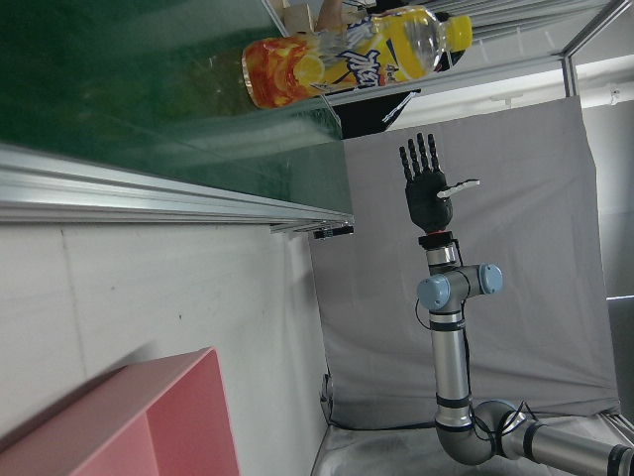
depth of point <498, 260>
A. 305cm
B. 151cm
B.
How do point <447, 236> and point <543, 217> compare, which is closer to the camera?
A. point <543, 217>
B. point <447, 236>
B.
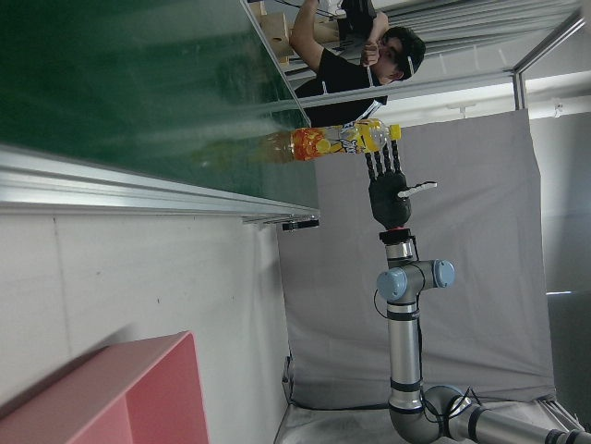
depth of point <128, 291>
A. 14cm
B. 59cm
C. 29cm
B.
How do point <6, 335> and point <247, 155> compare, which is closer to the camera?
A. point <247, 155>
B. point <6, 335>
B.
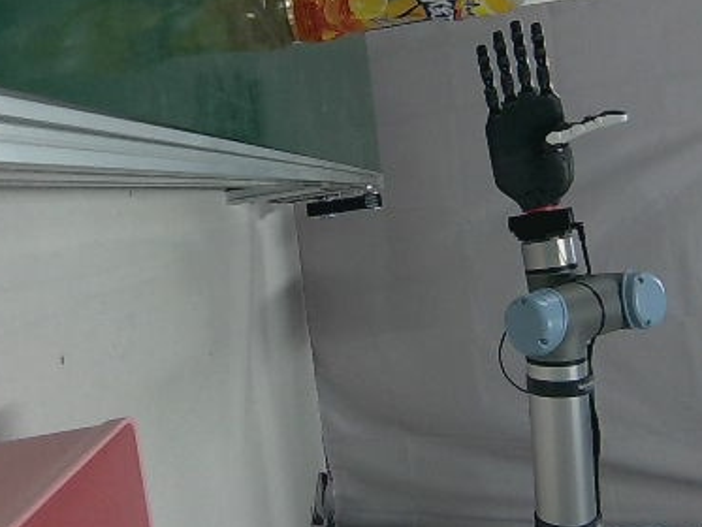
depth of point <490, 211>
A. 157cm
B. 637cm
C. 1283cm
D. 317cm
A.
How do point <217, 428> and point <586, 166> compare, which is closer to the camera?
A. point <586, 166>
B. point <217, 428>
B.
